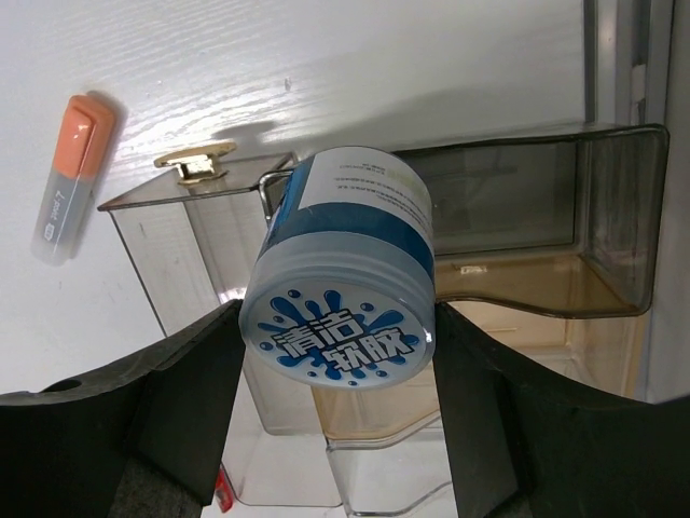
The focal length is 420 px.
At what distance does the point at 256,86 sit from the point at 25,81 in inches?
5.32

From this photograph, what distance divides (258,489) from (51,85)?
350 mm

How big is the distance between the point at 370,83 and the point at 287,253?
5.19 inches

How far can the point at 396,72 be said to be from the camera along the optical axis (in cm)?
21.4

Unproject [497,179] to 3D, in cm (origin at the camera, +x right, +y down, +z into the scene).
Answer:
(7.9, -4.2, 23.3)

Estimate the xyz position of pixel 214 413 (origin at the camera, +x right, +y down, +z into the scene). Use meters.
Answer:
(-0.038, 0.042, 0.112)

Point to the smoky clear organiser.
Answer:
(604, 216)

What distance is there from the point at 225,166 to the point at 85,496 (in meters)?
0.186

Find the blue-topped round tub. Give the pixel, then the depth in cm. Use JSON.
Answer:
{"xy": [339, 326], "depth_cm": 12.6}

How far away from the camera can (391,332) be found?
0.125 metres

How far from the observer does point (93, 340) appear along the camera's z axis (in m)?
0.321

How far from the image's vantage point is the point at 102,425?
0.064 m

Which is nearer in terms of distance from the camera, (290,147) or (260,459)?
(290,147)

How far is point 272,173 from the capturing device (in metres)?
0.180

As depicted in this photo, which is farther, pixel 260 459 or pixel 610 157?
pixel 260 459

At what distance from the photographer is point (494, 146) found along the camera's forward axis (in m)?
0.224

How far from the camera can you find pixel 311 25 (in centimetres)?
20.9

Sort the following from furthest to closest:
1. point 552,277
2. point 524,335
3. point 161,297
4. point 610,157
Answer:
1. point 161,297
2. point 524,335
3. point 552,277
4. point 610,157

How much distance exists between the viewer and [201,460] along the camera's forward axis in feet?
0.341
